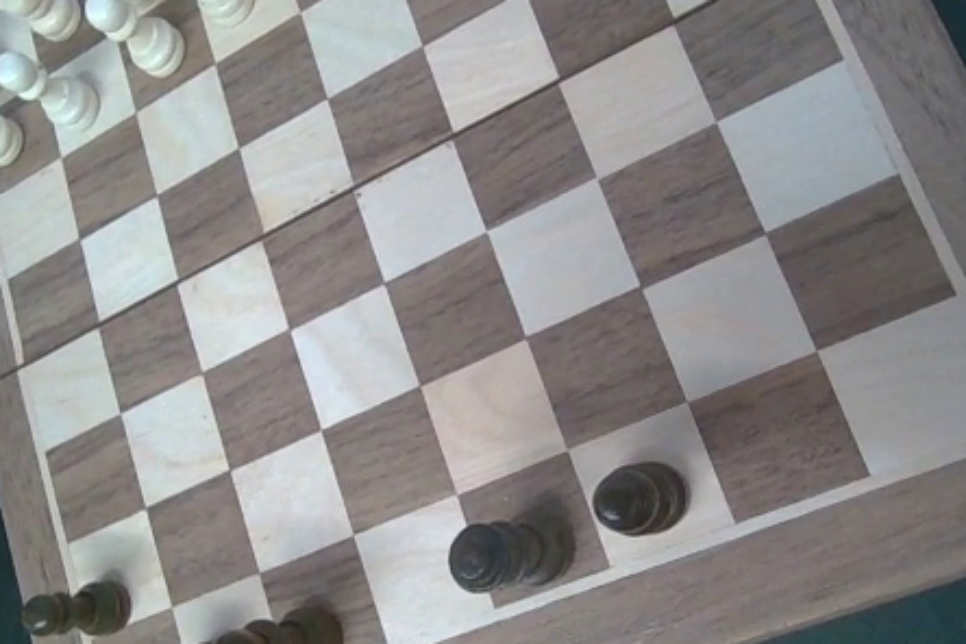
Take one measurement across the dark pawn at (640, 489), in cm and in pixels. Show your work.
Real size ≈ 1.3 cm
Edges: (640, 464), (640, 534)
Size in pixels = 534 - 464 = 70 px
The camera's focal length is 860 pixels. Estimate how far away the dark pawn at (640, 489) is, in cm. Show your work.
Distance = focal length · real size / size in pixels = 860 · 1.3 / 70 = 16.0 cm
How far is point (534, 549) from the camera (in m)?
0.183
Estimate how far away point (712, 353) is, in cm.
19.6
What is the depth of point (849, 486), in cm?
18.4
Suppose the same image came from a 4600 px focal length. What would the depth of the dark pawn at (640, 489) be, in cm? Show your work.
Distance = focal length · real size / size in pixels = 4600 · 1.3 / 70 = 85.4 cm
